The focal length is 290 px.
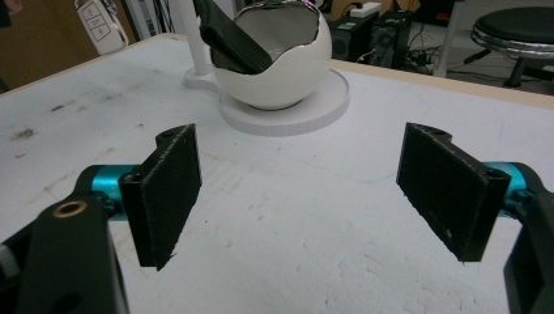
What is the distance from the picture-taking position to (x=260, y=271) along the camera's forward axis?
19.4 centimetres

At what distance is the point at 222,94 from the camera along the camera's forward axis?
365 millimetres

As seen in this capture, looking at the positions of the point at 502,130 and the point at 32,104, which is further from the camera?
the point at 32,104

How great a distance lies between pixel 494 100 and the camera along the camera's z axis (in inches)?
12.86

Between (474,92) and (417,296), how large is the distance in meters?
0.288

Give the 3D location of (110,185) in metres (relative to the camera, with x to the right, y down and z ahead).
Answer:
(-0.045, 0.008, 0.077)

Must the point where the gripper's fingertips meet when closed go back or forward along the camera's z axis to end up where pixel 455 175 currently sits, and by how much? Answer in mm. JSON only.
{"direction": "back", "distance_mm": 30}

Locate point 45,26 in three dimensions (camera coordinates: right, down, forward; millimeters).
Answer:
(-1293, -724, 1575)

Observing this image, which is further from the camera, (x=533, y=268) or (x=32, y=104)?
(x=32, y=104)

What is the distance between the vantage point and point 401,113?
12.67 inches

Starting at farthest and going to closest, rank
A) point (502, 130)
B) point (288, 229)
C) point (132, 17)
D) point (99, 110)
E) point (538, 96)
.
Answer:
point (132, 17) → point (99, 110) → point (538, 96) → point (502, 130) → point (288, 229)

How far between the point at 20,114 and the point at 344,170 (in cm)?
47.0

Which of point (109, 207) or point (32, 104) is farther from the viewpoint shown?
point (32, 104)

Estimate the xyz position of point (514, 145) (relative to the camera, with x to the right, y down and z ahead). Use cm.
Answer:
(22.3, -1.0, 26.4)

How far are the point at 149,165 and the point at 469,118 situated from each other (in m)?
0.333

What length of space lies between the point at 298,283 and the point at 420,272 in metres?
0.079

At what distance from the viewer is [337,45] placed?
1507 millimetres

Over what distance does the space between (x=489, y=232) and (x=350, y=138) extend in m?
0.224

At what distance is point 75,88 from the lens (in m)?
0.470

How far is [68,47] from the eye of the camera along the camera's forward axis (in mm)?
1688

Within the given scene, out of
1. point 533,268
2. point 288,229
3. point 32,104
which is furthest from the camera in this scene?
point 32,104

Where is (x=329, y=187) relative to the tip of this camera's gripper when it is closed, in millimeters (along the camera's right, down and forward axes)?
(37, 20, 134)

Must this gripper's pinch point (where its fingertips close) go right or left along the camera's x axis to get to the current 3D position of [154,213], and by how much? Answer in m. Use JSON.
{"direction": "left", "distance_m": 0.041}

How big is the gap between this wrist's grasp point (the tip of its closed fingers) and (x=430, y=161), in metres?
0.046

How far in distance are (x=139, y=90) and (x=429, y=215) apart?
0.448 m

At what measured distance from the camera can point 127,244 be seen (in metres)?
0.221

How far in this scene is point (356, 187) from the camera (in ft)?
0.799
